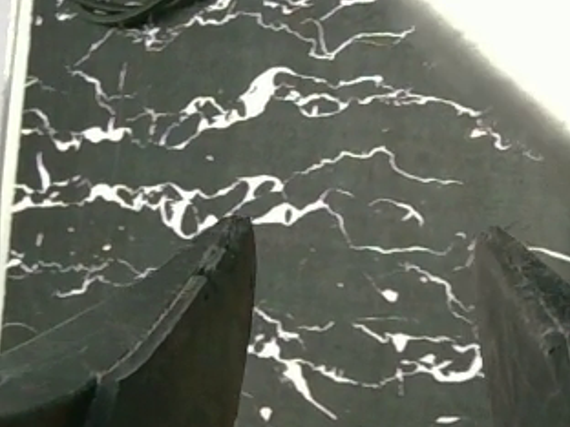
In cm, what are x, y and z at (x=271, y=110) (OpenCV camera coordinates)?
(-0.6, -5.2, 39.8)

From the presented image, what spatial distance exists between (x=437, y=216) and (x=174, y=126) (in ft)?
0.521

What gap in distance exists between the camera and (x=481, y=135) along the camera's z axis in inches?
13.33

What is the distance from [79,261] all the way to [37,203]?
4.9 cm

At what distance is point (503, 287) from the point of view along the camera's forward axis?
11.2 cm

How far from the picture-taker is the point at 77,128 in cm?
47.1

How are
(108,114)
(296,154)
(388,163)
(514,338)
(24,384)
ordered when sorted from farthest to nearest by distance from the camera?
1. (108,114)
2. (296,154)
3. (388,163)
4. (514,338)
5. (24,384)

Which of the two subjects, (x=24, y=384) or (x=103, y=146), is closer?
(x=24, y=384)

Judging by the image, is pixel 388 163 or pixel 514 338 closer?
pixel 514 338

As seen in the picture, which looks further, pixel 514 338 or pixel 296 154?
pixel 296 154

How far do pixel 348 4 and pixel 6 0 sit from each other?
245 mm

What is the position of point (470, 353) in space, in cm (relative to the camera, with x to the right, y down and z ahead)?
(8.1, 6.0, 34.2)

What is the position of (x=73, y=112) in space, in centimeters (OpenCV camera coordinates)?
(-12.2, -6.0, 47.4)

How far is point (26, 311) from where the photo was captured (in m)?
0.493

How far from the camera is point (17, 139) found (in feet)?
1.640

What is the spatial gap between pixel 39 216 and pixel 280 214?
0.558 feet

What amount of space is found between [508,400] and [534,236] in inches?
9.04

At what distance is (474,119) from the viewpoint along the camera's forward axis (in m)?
0.340

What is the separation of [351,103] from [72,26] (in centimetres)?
19.6

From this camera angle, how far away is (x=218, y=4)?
41.7 cm

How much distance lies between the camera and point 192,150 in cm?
42.6

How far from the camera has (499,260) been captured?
0.119 m

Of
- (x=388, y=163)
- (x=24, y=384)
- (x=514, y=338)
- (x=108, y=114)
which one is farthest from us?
(x=108, y=114)
